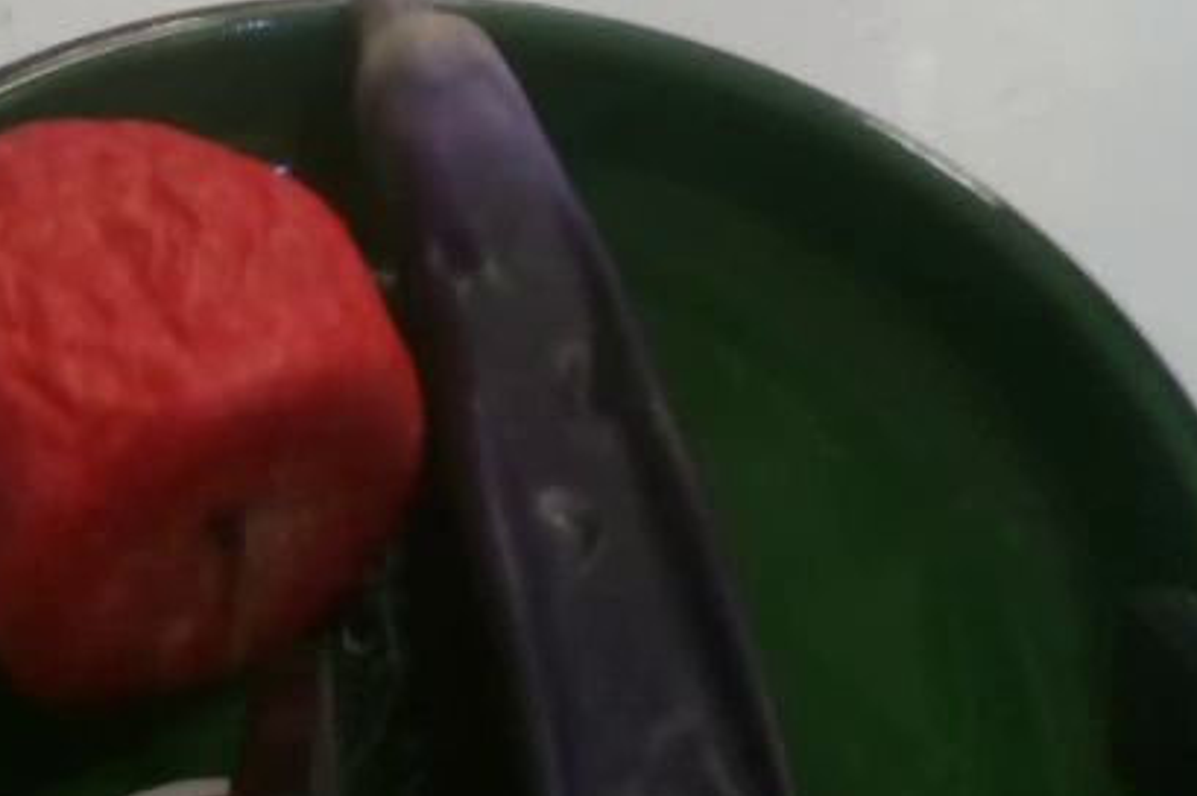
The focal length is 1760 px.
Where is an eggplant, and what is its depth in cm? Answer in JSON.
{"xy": [610, 785], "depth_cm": 20.1}
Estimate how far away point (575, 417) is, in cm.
23.9
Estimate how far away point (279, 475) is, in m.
0.218
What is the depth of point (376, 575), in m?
0.255
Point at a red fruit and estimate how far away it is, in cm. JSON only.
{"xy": [141, 384], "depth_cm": 20.3}
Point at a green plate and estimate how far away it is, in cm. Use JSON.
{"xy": [949, 455], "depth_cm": 27.5}
